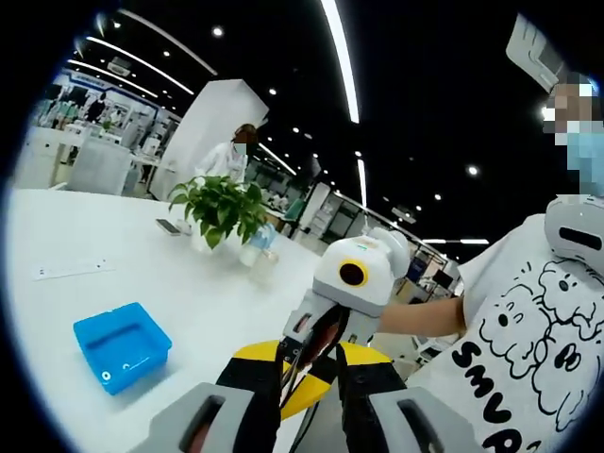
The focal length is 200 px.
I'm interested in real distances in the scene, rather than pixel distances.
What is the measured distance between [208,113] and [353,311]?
3434 mm

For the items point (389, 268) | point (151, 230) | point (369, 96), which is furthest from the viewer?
point (369, 96)

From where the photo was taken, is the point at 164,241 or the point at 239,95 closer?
the point at 164,241

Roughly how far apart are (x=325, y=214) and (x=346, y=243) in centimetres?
565.2

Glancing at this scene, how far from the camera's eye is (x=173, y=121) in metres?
2.986

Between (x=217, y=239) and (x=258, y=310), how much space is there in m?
0.290

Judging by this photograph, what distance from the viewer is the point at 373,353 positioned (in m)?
0.089

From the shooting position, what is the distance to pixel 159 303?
35.8cm

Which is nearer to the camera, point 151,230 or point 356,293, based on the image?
point 356,293

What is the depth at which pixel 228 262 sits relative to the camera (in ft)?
2.532

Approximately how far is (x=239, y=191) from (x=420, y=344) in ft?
8.313

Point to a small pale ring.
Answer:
(105, 376)

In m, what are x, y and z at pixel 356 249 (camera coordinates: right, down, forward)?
(0.036, 0.003, 0.165)

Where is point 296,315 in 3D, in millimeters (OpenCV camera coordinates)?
(-16, 67, 183)

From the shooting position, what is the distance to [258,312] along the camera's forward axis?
57.8 centimetres

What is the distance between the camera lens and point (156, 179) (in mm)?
2275

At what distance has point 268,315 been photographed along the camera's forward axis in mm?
593

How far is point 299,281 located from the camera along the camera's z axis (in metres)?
1.007
